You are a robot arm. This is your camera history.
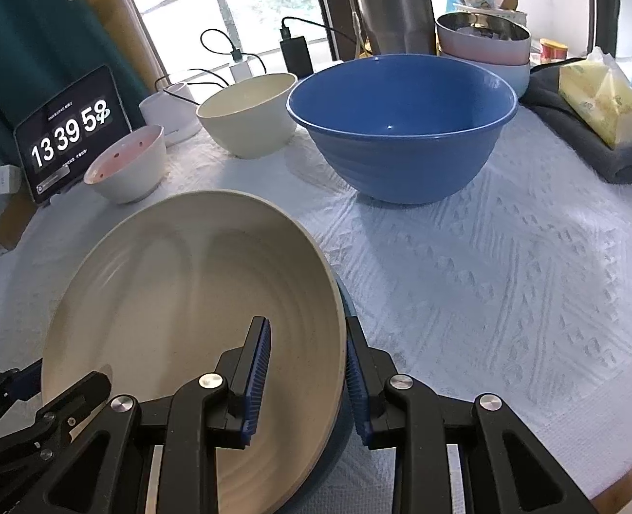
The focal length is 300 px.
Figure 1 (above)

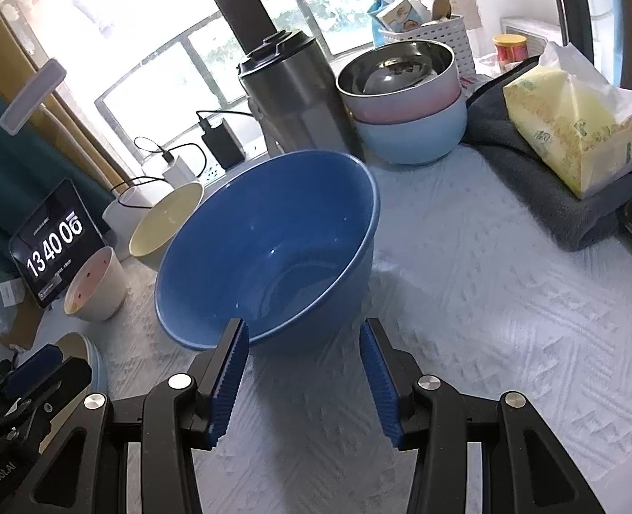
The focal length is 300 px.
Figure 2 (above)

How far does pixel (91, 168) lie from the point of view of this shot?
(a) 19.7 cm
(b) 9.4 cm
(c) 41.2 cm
c
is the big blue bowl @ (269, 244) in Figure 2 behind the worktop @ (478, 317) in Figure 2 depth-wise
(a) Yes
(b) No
a
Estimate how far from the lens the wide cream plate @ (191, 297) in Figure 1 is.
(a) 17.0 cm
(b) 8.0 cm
a
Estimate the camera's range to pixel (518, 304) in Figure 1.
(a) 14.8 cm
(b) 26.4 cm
a
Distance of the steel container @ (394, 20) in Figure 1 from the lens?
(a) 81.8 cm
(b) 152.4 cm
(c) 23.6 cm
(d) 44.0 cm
c
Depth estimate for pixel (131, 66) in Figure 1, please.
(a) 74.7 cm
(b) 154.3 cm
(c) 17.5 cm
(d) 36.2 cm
d
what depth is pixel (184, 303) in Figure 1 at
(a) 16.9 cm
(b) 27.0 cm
a
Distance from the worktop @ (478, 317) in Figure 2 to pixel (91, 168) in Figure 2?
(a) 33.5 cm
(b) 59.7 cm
b
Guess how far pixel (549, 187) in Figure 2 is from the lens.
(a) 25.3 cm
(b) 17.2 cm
b
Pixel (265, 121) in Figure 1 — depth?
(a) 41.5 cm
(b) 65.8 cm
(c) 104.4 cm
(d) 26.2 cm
d
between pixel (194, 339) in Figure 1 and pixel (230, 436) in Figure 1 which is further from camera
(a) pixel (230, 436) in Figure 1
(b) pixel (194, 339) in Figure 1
b
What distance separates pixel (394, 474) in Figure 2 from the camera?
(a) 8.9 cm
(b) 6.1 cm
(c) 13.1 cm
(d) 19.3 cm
c
